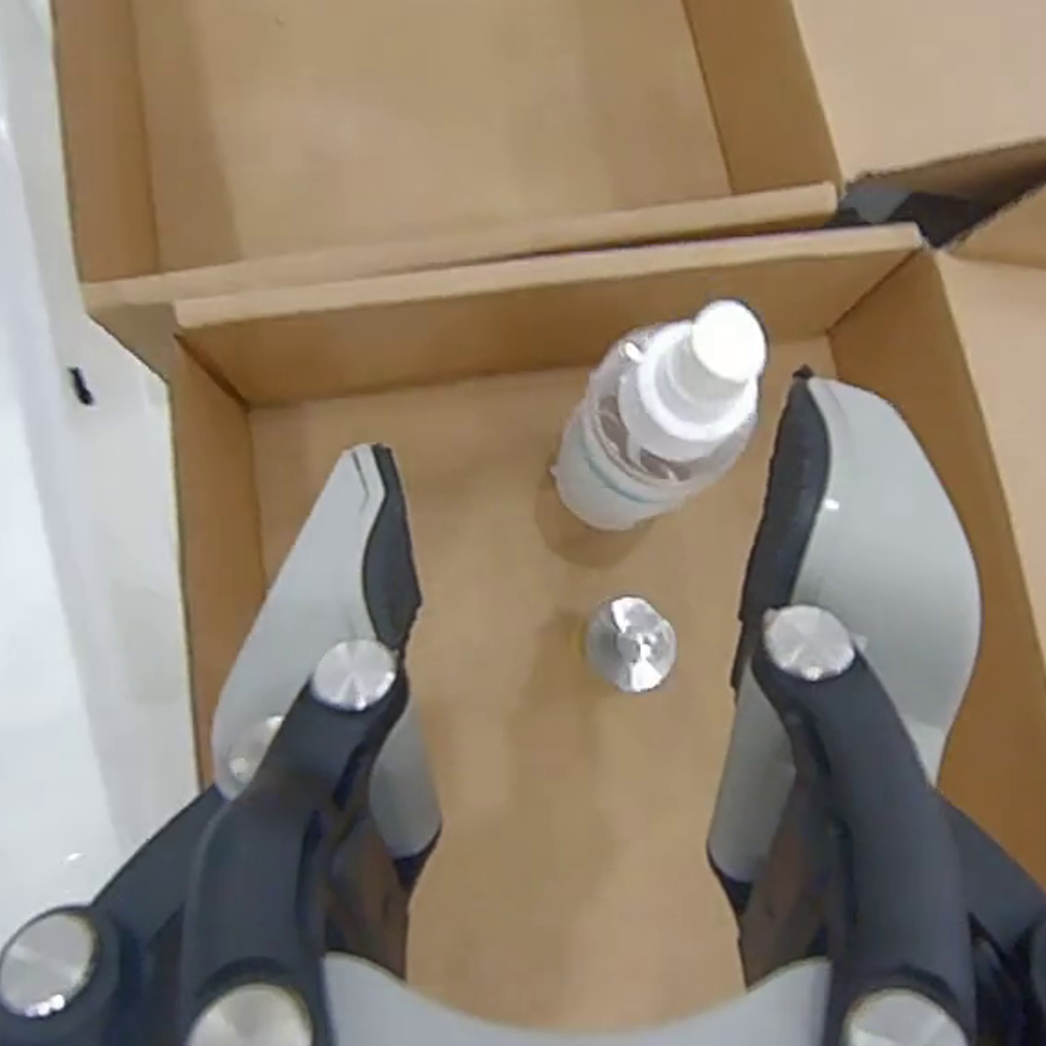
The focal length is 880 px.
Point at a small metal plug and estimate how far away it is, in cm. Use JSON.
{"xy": [634, 646], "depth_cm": 24.2}
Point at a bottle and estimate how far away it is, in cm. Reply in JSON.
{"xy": [661, 422], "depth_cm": 18.8}
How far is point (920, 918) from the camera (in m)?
0.07
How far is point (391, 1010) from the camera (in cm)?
6.0
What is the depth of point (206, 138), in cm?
30.3
